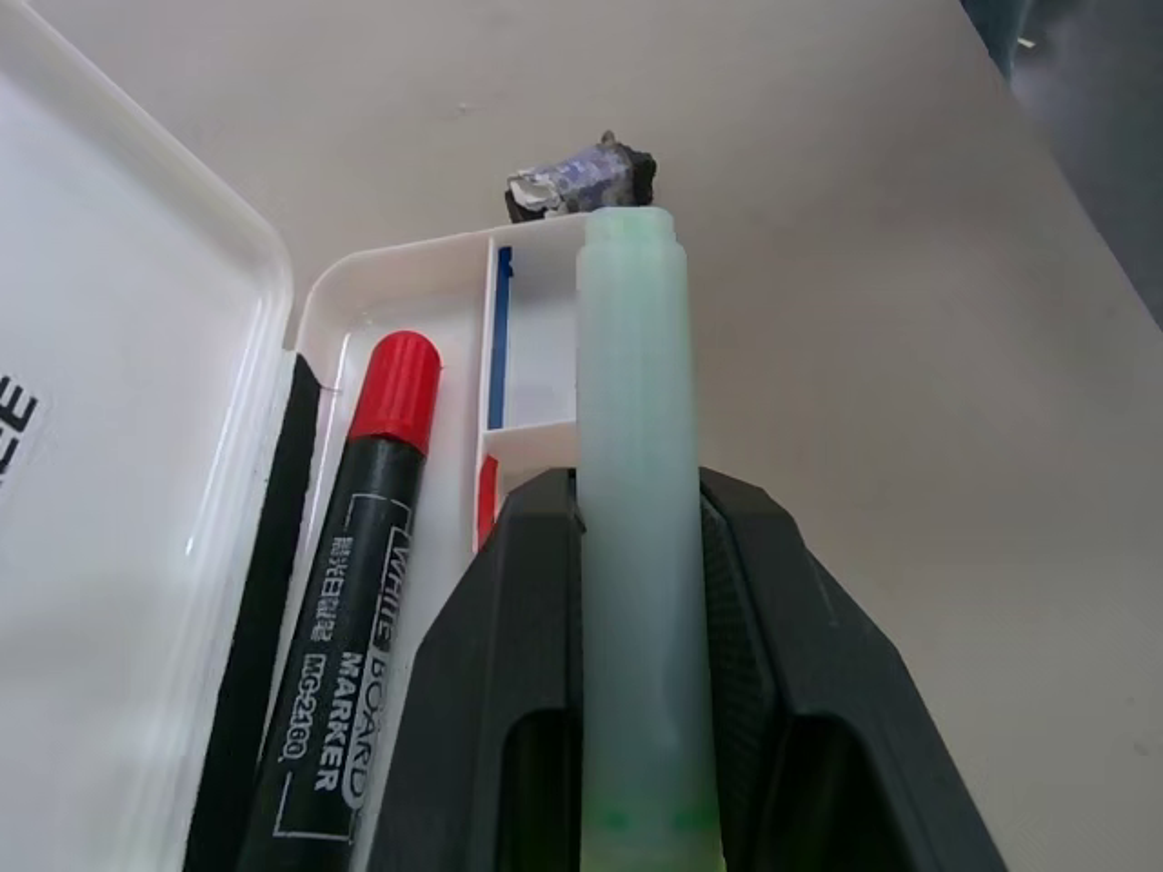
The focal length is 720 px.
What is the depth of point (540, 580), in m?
0.070
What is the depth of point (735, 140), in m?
0.199
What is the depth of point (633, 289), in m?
0.097
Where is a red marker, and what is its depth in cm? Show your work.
Position in the image: (329, 707)
Opposite edges: (306, 596), (395, 615)
Size in pixels = sqrt((395 - 306)^2 + (615 - 596)^2) = 91 px
Real size ≈ 1.7 cm
Distance from the camera = focal length * real size / size in pixels = 720 * 1.7 / 91 = 13.5 cm
